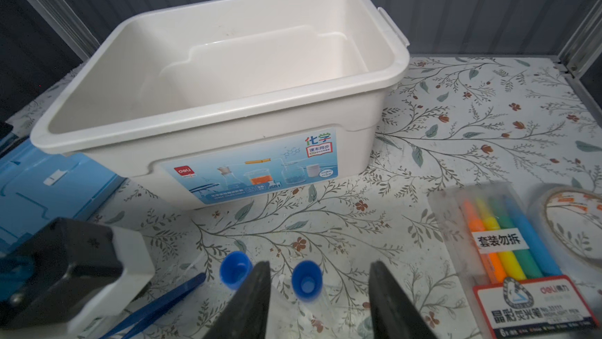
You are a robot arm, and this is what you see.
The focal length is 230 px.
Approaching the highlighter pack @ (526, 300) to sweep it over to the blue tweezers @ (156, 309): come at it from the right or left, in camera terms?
Right.
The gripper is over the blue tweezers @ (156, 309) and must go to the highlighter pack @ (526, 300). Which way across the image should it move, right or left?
Right.
